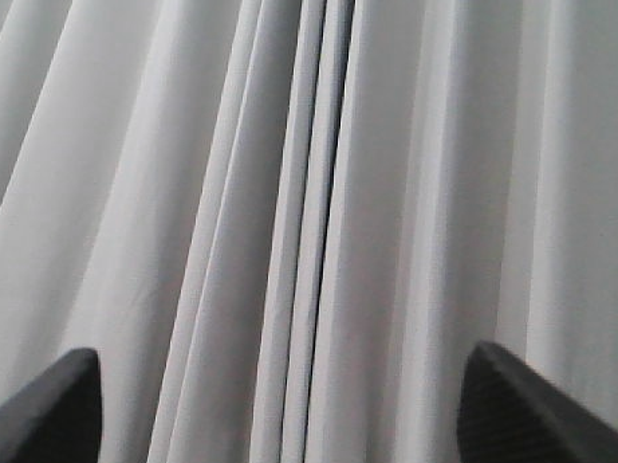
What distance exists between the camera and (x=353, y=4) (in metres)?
0.74

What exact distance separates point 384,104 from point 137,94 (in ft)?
1.26

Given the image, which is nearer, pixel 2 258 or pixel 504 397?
pixel 504 397

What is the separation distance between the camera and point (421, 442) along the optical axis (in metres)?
0.60

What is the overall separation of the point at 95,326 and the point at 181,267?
0.402ft

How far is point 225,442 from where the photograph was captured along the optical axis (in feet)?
2.31

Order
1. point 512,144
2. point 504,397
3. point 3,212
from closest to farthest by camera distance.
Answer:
point 504,397 < point 512,144 < point 3,212

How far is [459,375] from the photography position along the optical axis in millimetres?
624

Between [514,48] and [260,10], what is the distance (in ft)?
0.99

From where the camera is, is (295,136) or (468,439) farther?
(295,136)

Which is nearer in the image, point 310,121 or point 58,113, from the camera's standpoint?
point 310,121

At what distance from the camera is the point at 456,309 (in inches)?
24.92

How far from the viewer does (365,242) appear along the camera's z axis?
683mm

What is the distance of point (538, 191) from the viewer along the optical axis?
0.63 metres

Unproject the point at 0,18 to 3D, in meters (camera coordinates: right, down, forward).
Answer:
(-0.484, -0.334, 1.016)

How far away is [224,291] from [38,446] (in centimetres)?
65.0

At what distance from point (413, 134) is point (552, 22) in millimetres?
176

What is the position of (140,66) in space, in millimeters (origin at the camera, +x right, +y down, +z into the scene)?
(-242, -236, 930)

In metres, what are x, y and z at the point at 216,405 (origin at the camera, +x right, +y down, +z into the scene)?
(-0.099, 0.185, 0.704)

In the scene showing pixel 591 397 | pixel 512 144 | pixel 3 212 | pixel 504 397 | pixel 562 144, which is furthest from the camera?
pixel 3 212

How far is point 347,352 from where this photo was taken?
2.163ft

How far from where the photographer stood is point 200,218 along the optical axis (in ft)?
2.50

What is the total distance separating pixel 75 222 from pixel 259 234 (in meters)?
0.29
